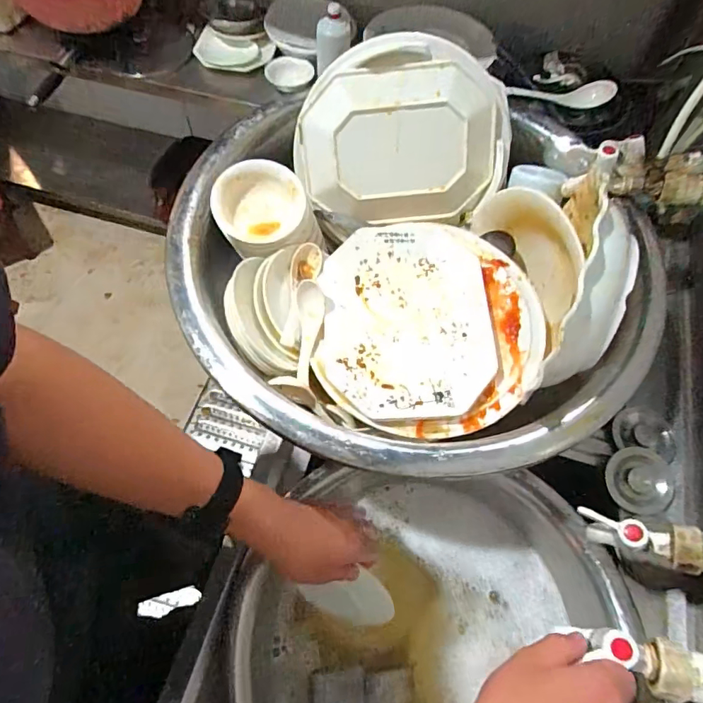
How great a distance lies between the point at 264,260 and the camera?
1.996 feet

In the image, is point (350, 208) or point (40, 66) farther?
point (40, 66)

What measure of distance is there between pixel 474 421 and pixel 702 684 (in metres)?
0.283

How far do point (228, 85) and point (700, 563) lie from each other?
132.8 centimetres

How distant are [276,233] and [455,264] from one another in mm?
236

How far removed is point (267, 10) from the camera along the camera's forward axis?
4.056 feet

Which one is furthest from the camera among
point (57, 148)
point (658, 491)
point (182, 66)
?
point (57, 148)

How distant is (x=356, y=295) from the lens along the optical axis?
0.619 m

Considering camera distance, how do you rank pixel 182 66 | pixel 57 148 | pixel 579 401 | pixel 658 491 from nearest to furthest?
1. pixel 579 401
2. pixel 658 491
3. pixel 182 66
4. pixel 57 148

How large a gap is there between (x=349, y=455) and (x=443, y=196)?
0.400m

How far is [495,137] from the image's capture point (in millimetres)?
640

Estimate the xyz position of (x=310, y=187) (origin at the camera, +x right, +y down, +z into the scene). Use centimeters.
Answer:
(-5.5, -22.2, 66.4)

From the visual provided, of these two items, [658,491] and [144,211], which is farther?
[144,211]

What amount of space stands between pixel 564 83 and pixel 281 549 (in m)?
1.133

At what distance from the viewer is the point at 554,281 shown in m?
0.655

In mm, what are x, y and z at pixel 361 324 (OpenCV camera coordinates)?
(12, -32, 596)

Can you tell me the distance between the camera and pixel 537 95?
109.6cm

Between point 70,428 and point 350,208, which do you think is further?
point 350,208

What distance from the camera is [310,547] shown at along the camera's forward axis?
0.439 m

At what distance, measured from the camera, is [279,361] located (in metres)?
0.578

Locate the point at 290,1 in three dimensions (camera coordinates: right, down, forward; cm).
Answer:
(-15.2, -87.0, 121.6)

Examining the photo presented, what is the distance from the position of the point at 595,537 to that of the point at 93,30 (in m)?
1.499

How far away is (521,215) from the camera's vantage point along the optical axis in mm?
644
